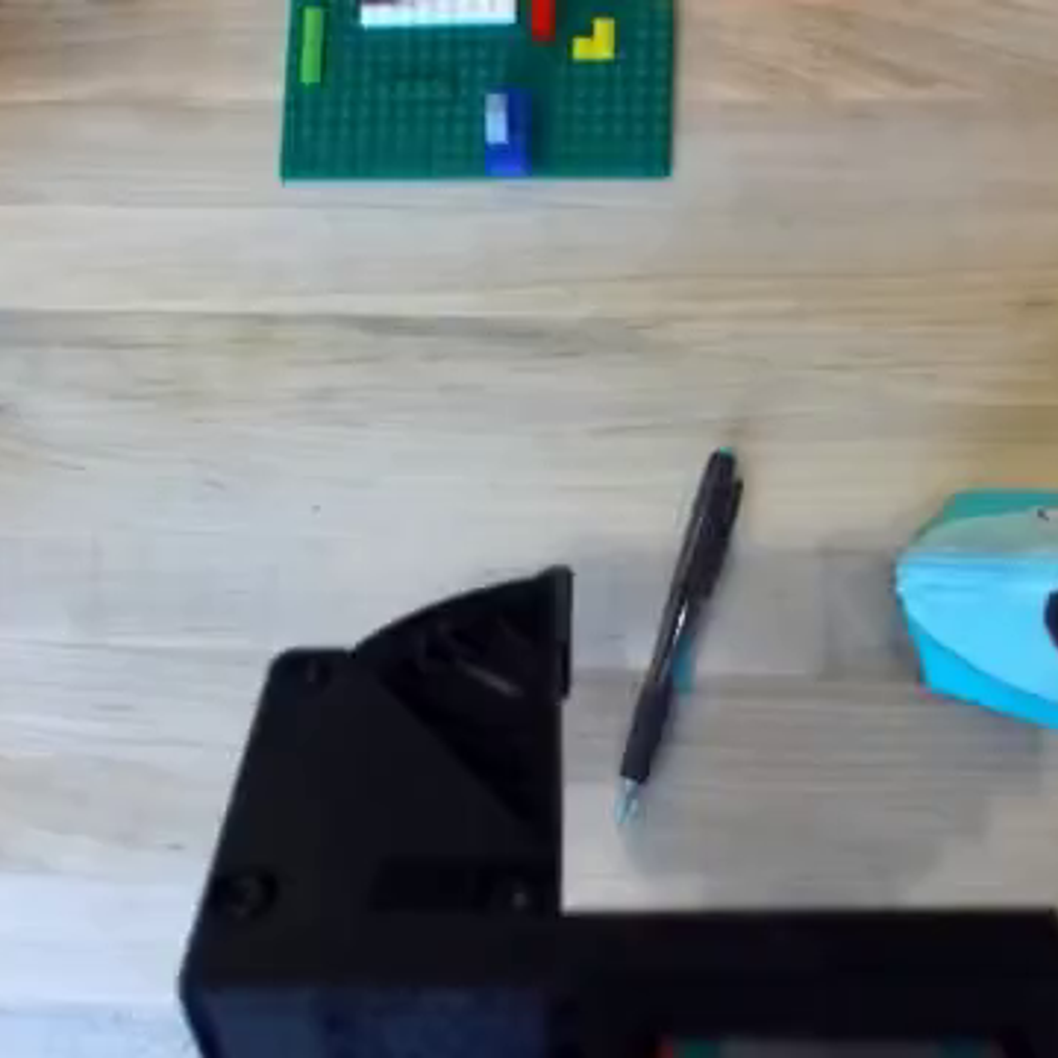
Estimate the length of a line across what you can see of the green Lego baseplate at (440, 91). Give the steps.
Physical size ~ 16.2 cm
Endpoints: (283, 91), (674, 91)
Size in pixels = 674 - 283 = 391 px
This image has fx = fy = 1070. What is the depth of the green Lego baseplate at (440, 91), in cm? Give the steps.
Depth = focal length * physical size / size in pixels = 1070 * 16.2 / 391 = 44.3 cm
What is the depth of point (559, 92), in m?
0.434
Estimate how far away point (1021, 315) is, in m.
0.411
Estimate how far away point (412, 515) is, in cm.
42.0
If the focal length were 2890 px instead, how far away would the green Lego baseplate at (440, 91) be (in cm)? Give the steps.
Depth = focal length * physical size / size in pixels = 2890 * 16.2 / 391 = 119.7 cm
